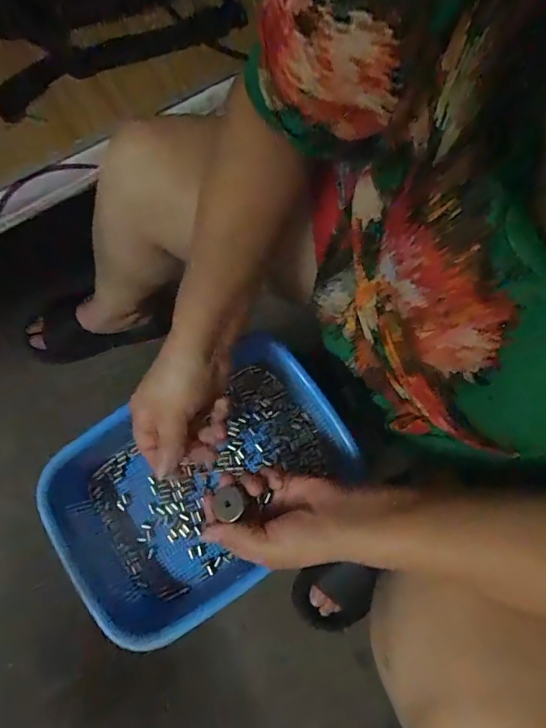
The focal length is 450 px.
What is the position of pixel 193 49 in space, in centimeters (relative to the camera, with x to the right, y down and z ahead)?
(-8.7, -34.4, 49.5)

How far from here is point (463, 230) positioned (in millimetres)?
268

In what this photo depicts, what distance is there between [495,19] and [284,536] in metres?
0.336

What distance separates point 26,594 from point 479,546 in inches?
30.86

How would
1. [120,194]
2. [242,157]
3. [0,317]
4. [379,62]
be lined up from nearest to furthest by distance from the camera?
[379,62] < [242,157] < [120,194] < [0,317]

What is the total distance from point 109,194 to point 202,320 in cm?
19.5

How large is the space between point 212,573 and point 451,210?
41.2 centimetres

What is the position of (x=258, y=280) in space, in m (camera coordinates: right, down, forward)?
(-0.013, -0.072, 0.387)

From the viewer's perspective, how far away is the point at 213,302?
1.204ft

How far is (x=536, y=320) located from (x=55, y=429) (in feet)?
2.786

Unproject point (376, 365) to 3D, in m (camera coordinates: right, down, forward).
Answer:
(0.114, 0.001, 0.500)

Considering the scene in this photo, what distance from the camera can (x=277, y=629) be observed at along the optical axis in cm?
81.8

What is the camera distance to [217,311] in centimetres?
36.9

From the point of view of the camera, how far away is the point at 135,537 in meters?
0.486

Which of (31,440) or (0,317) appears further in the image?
(31,440)

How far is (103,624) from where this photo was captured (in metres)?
0.406

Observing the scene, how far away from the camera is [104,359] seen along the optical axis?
0.840 meters

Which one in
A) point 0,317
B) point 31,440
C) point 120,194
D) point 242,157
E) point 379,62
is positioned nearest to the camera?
point 379,62

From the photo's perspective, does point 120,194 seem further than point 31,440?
No

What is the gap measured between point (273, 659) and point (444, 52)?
0.887m

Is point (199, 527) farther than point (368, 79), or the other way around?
point (199, 527)

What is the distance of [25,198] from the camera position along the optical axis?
0.469 metres

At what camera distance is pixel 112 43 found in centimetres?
46.2
